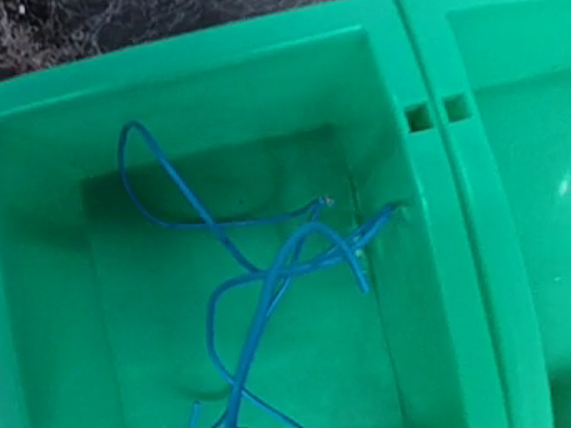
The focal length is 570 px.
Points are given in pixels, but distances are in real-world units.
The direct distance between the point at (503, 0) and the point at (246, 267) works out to one hundred twenty-three millimetres.
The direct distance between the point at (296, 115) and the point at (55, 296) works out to ninety-seven millimetres.
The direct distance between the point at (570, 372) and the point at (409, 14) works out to one hundred fifty-three millimetres.
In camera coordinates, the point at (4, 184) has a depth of one hundred thirty-six millimetres.
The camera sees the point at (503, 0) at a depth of one hundred thirty-seven millimetres.
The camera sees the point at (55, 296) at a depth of one hundred fifty-seven millimetres.
